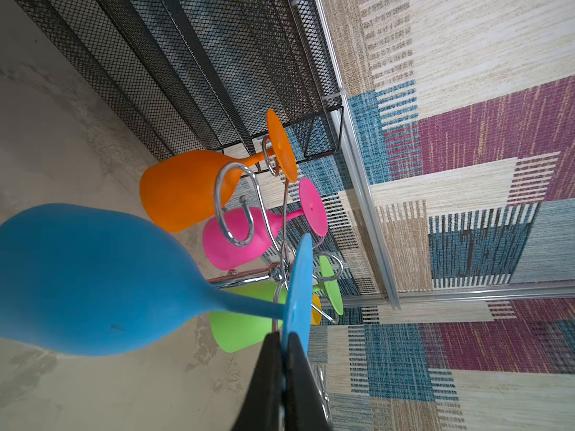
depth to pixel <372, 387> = 83.4 cm
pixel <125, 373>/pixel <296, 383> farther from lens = Pixel <125, 373>
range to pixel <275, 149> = 22.8 cm
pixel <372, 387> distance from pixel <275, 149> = 90.1 cm
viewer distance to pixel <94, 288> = 11.2 cm
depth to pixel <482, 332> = 79.7 cm
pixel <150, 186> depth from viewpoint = 26.8 cm
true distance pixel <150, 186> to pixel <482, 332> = 101.1 cm
